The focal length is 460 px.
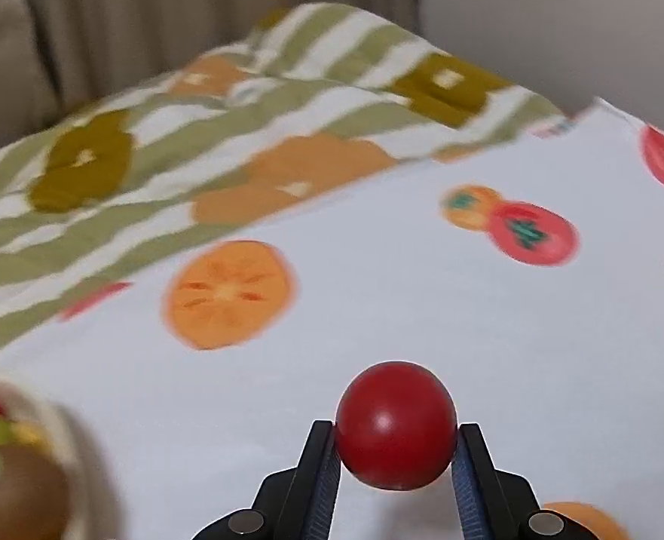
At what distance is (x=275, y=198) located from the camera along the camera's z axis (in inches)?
24.50

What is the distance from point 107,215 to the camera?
0.676 metres

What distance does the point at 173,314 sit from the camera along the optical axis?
0.892 feet

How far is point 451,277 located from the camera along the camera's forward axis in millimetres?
261

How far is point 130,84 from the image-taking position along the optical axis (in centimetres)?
110.1

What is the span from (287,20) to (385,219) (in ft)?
2.836

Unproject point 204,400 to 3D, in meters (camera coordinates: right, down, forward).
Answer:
(-0.067, 0.065, 0.227)

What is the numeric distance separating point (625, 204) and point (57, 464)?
0.379 meters

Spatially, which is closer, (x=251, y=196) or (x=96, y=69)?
(x=251, y=196)

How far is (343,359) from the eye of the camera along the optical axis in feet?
0.765

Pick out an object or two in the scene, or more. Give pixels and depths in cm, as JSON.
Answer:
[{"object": "red tomato", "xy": [396, 435], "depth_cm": 10.1}]

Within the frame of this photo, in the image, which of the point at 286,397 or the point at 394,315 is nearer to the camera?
the point at 286,397

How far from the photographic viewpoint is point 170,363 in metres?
0.246

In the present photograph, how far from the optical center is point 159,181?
705 mm

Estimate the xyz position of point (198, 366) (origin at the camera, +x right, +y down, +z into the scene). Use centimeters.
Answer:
(-7.3, 5.1, 24.2)

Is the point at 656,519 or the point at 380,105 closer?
the point at 656,519

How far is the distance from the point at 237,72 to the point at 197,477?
97.2 cm

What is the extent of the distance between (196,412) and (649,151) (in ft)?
1.238
